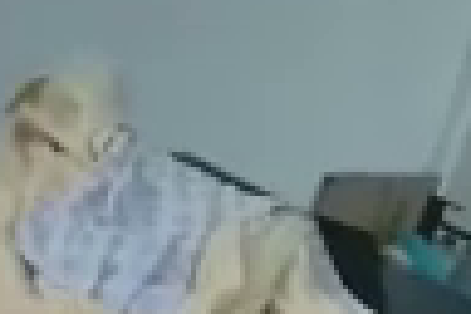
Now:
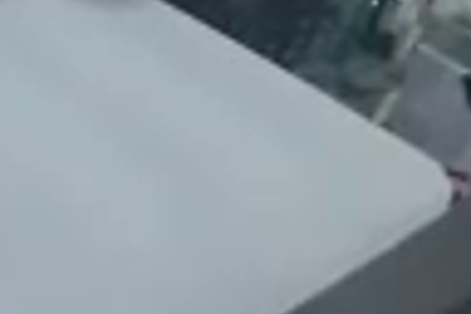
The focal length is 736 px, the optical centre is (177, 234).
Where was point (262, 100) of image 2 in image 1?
out of view
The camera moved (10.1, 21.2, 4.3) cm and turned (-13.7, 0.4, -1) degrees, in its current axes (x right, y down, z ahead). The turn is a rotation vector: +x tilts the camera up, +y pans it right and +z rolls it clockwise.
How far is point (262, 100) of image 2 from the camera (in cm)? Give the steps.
In image 1: out of view, so can't triangulate
Depth ≈ 20.4 cm
